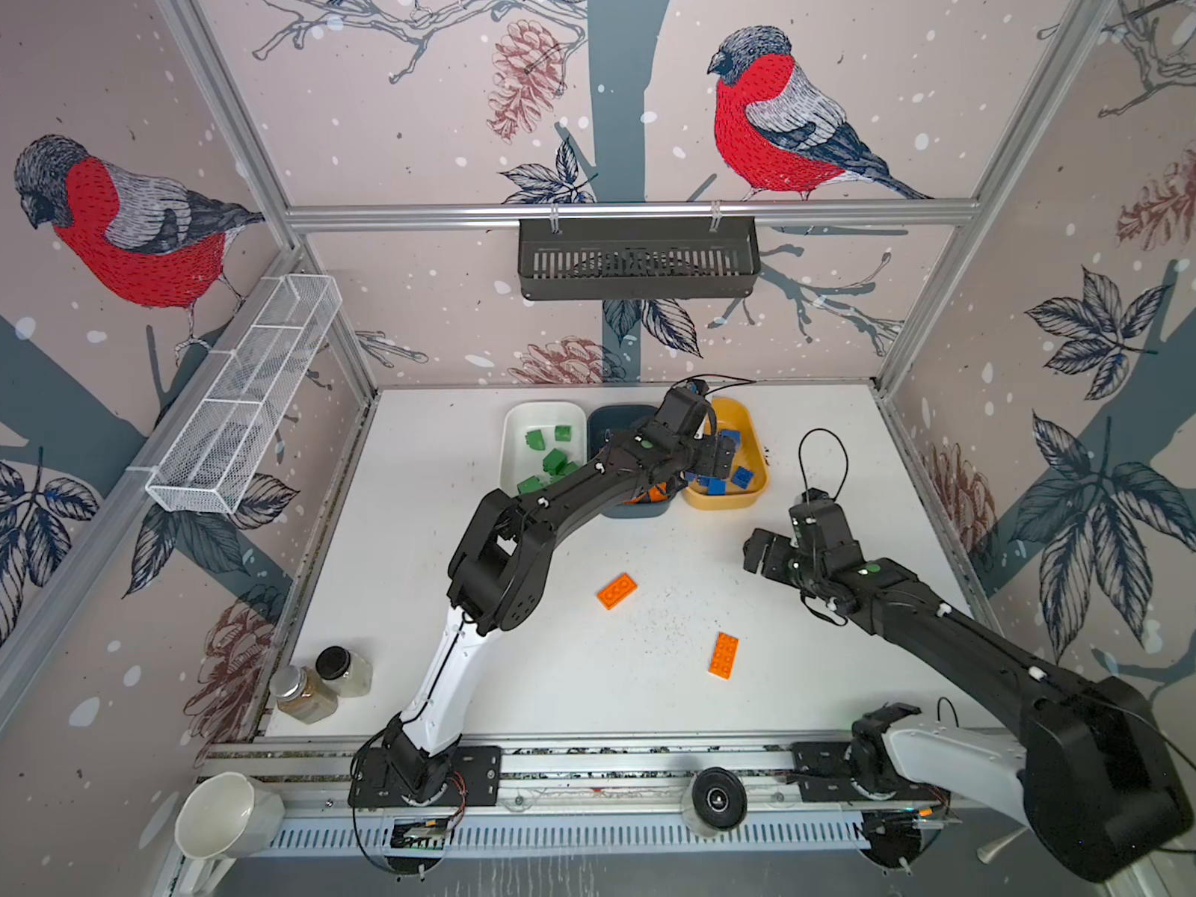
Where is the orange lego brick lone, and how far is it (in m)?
(726, 647), 0.856 m
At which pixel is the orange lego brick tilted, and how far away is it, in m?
(622, 587), 0.920 m
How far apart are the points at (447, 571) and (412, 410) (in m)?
0.69
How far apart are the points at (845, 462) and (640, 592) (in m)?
0.39
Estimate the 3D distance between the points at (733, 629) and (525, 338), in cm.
71.1
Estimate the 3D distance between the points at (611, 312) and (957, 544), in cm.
81.1
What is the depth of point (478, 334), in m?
1.18
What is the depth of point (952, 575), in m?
0.95
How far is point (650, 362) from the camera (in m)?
1.23
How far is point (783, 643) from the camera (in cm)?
86.0
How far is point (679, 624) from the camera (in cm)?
88.6
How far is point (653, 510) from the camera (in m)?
1.03
